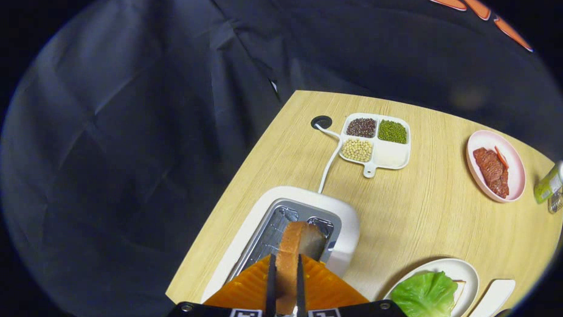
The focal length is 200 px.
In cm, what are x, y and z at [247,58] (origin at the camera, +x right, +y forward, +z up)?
(-14.1, 72.7, 48.3)

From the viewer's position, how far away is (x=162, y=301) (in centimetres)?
60.5

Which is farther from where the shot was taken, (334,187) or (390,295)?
(334,187)

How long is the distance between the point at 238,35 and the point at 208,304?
0.88 metres

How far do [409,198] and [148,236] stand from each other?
0.87m

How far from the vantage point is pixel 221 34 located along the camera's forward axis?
61.1 centimetres

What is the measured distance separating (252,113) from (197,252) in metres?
0.72

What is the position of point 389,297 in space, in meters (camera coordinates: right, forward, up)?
(0.173, 0.205, -0.247)

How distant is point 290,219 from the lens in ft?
0.69

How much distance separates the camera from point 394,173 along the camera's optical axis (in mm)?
359

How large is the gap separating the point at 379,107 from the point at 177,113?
27.05 inches

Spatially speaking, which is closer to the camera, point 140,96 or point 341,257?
point 341,257

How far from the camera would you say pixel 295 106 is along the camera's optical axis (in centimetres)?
59.8

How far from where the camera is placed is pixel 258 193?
0.44m

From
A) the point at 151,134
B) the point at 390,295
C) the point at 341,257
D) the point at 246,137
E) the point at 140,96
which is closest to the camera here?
the point at 341,257

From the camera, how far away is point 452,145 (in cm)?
34.0

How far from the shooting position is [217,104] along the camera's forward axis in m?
0.79

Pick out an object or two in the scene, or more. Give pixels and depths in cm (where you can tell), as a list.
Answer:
- leafy greens (426,298): 16.6 cm
- white plate (467,275)
- empty white tray (491,302)
- toaster (348,230): 16.9 cm
